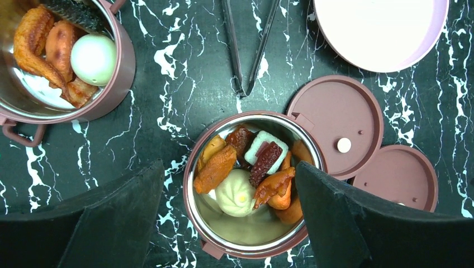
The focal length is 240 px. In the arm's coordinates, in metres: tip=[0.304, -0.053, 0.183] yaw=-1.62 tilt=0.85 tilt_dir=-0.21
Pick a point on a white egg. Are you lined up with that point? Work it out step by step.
White egg: pixel (93, 58)
Where the gripper would land, going straight down: (209, 146)
Gap right in the picture ≈ -0.117 m
Gap up in the picture ≈ 0.089 m
Picture right, in the arm's axes = (cos(yaw), sin(yaw)) = (cos(-1.62), sin(-1.62)) = (-0.049, -0.999)
Picture up, in the arm's axes = (-sin(yaw), cos(yaw)) = (0.999, -0.049)
Move = gap right * picture right + gap up * picture up = -0.117 * (-0.049, -0.999) + 0.089 * (0.999, -0.049) = (0.095, 0.113) m
Target = tip + move = (0.304, -0.053) + (0.095, 0.113) = (0.399, 0.060) m
Distance to move = sqrt(0.095^2 + 0.113^2) = 0.148 m
Lined up (within 0.02 m)? 0.148 >= 0.02, so no
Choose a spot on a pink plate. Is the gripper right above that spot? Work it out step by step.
Pink plate: pixel (386, 51)
Where the gripper would land, going straight down: (209, 146)
Gap right in the picture ≈ 0.248 m
Gap up in the picture ≈ 0.130 m
Picture right, in the arm's axes = (cos(yaw), sin(yaw)) = (cos(-1.62), sin(-1.62)) = (-0.049, -0.999)
Picture up, in the arm's axes = (-sin(yaw), cos(yaw)) = (0.999, -0.049)
Move = gap right * picture right + gap up * picture up = 0.248 * (-0.049, -0.999) + 0.130 * (0.999, -0.049) = (0.118, -0.254) m
Target = tip + move = (0.304, -0.053) + (0.118, -0.254) = (0.422, -0.307) m
Distance to move = sqrt(0.118^2 + (-0.254)^2) = 0.280 m
Lined up (within 0.02 m)? 0.280 >= 0.02, so no
